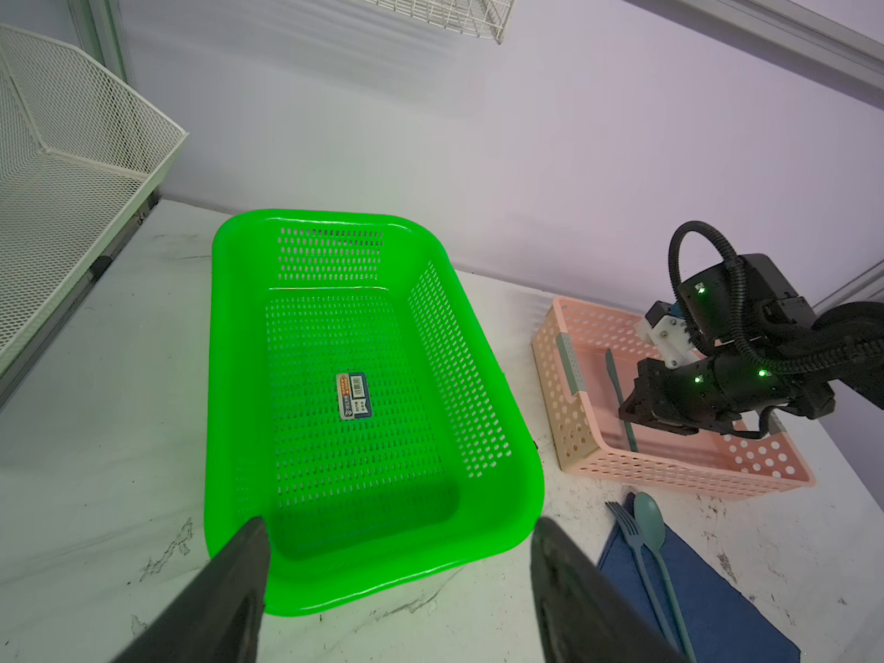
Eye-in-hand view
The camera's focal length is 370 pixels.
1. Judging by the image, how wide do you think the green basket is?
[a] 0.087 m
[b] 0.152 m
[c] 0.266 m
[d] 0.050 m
c
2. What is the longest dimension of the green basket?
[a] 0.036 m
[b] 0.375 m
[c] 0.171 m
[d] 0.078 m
b
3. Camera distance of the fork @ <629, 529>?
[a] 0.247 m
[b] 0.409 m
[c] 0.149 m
b
